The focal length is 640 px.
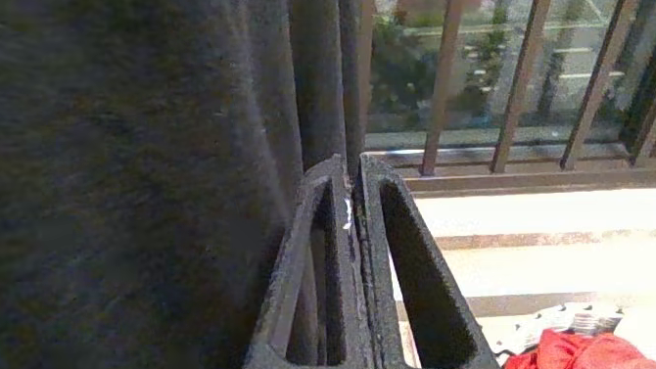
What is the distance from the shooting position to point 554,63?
105.9 cm

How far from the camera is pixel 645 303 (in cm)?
129.7

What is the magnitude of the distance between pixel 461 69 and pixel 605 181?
351 mm

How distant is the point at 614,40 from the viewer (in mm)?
1012

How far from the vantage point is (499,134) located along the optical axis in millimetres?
1136

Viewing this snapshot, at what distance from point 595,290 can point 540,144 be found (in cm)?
32.0

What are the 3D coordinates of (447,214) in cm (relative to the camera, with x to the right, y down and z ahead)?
(20.9, 5.3, 112.9)

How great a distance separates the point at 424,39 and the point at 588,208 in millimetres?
423

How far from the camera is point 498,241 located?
3.713 ft

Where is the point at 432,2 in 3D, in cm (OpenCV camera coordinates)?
(15.6, -27.6, 98.1)

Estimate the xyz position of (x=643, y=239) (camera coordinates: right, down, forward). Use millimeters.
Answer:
(570, 100, 1176)

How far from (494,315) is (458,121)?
398 millimetres

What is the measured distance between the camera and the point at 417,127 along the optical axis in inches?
45.15

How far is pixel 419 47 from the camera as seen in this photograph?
40.68 inches

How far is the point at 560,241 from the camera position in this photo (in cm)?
115.3

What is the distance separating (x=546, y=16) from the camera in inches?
38.69

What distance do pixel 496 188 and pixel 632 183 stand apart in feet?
0.805
